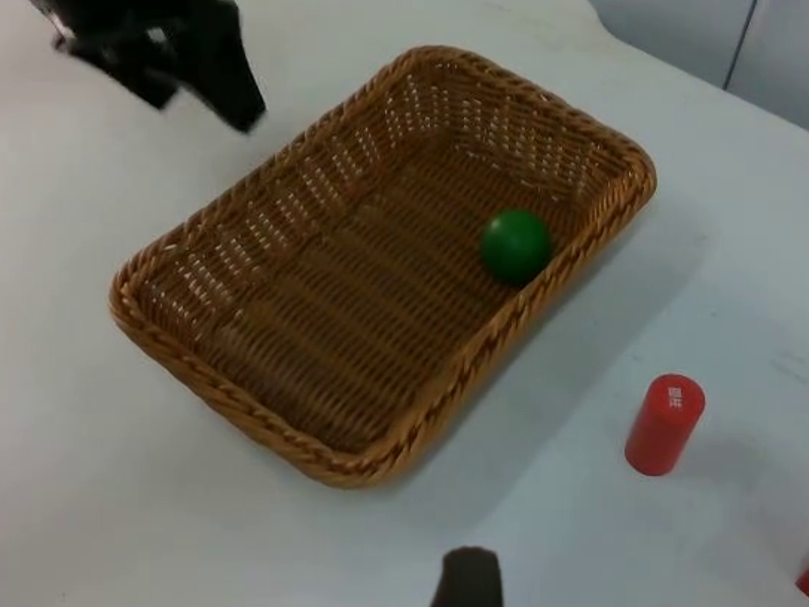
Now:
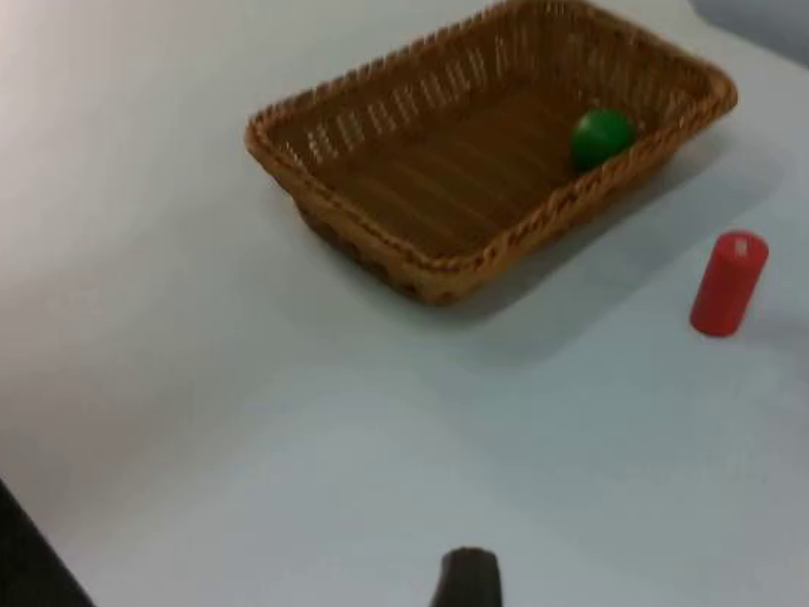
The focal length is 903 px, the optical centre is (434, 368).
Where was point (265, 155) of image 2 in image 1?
[137, 332]
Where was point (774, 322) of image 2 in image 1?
[714, 444]
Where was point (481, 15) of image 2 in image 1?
[365, 90]
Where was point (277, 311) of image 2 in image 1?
[175, 499]
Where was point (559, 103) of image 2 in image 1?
[463, 173]
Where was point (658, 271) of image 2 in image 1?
[588, 390]
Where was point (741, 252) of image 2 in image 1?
[675, 402]
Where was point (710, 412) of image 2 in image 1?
[657, 576]
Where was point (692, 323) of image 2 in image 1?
[629, 461]
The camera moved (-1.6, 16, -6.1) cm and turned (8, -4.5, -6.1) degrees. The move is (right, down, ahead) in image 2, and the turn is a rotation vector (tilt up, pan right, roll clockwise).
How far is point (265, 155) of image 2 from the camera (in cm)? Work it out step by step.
Match in image 1: (137, 332)
Lens distortion: small
With the camera's turn undone = (137, 332) rotated by (-8, 4.5, 6.1) degrees = (212, 431)
Disparity in y = 431 - 155 = 276 px
Pixels from centre = 431 - 368 = 63 px
Depth = (focal length * move down - pixels from centre * move ahead) / disparity = (903 * 16 - 63 * (-6.1)) / 276 = (14448 - (-384.3)) / 276 = 14832.3 / 276 = 53.7 cm
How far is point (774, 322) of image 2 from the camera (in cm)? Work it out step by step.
Match in image 1: (714, 444)
Lens distortion: small
With the camera's turn undone = (714, 444) rotated by (-8, 4.5, 6.1) degrees = (785, 612)
Disparity in y = 612 - 322 = 290 px
Pixels from centre = 612 - 368 = 244 px
Depth = (focal length * move down - pixels from centre * move ahead) / disparity = (903 * 16 - 244 * (-6.1)) / 290 = (14448 - (-1488.4)) / 290 = 15936.4 / 290 = 55.0 cm
